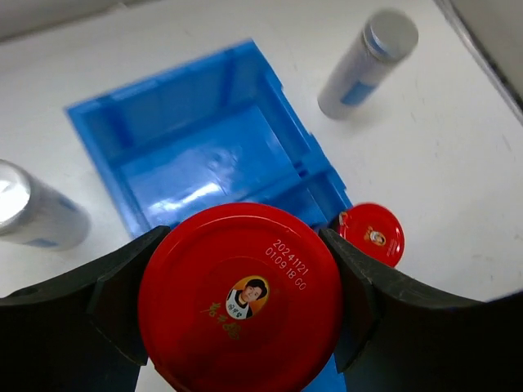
Is the cylinder @ (387,38) more than 3.5 centimetres in width? Answer yes or no. Answer: Yes.
Could you work out the distance between the red lid @ (240,302) and the cylinder @ (387,38)? Answer: 34.7 centimetres.
Need depth of the cylinder @ (387,38) from the camera. Answer: 34.0 centimetres.
What size is the cylinder @ (387,38) along its longest edge? Answer: 15.4 centimetres.
